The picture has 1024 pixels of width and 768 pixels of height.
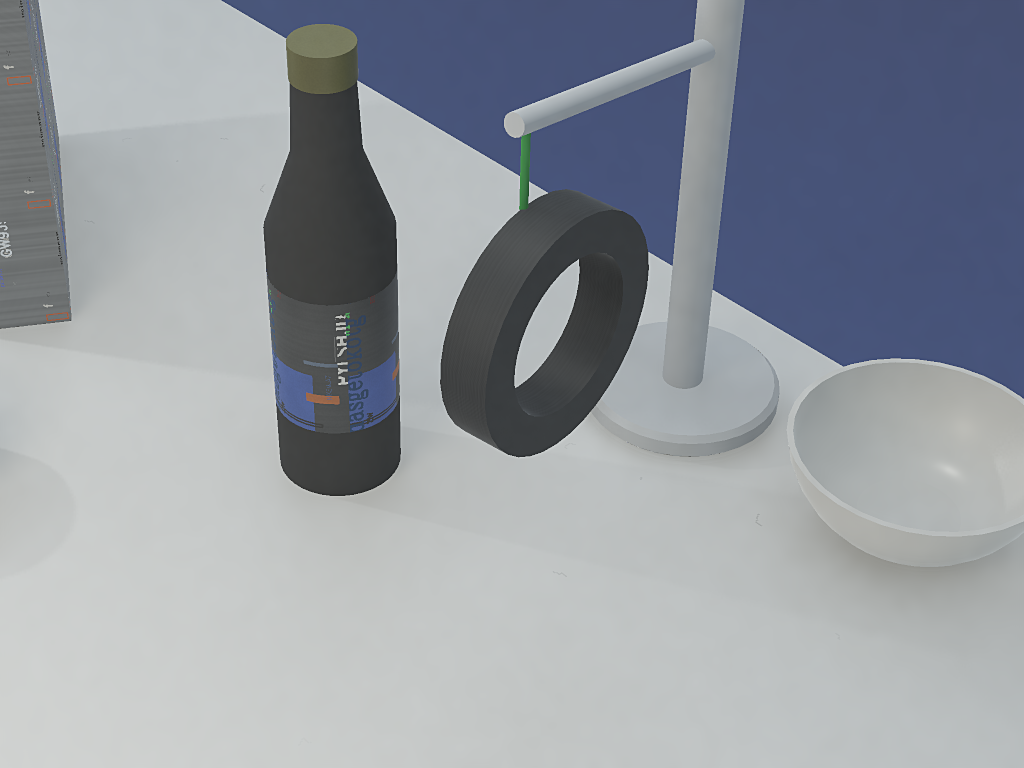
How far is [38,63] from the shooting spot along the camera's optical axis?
990mm

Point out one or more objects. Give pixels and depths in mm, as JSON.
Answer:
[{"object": "bowl", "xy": [912, 459], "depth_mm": 925}]

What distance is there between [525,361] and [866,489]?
0.20 meters

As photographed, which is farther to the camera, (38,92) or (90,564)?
(38,92)

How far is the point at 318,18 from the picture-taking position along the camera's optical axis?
2.91 metres

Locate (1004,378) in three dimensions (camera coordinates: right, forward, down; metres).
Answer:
(0.593, 2.241, -0.007)

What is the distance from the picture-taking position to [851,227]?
2489 mm

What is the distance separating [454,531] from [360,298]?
0.417 feet

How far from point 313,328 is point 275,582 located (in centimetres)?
11.9

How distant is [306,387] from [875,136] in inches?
76.52

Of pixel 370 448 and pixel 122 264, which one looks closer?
pixel 370 448

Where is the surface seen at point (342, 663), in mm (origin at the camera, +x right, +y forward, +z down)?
(-75, 820, 123)

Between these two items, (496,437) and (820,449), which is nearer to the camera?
(496,437)

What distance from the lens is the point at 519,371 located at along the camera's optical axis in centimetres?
98.4

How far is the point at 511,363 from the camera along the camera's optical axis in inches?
30.00

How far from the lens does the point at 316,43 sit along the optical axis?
30.78 inches

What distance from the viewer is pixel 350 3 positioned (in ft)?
9.69

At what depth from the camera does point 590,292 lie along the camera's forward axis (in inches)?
32.57
